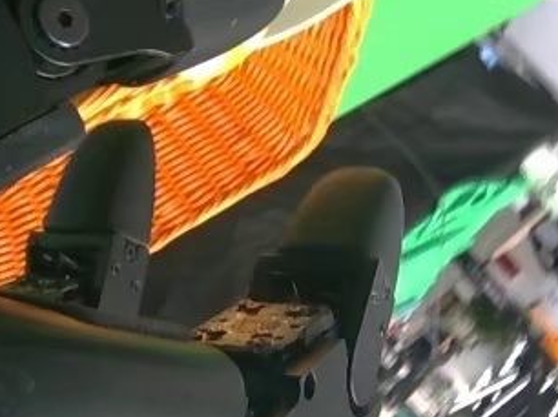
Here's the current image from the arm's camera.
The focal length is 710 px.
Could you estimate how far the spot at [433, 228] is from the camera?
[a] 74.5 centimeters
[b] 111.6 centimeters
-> b
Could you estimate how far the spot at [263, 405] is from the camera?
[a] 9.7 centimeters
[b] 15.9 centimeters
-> a
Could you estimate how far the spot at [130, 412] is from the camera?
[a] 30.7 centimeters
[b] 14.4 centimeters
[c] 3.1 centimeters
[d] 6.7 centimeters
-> d
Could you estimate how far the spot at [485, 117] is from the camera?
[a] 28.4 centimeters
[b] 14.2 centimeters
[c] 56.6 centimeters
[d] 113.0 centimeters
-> d
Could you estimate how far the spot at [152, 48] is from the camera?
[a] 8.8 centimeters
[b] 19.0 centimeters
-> a
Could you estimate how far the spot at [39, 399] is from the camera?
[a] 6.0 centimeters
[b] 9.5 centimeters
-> a
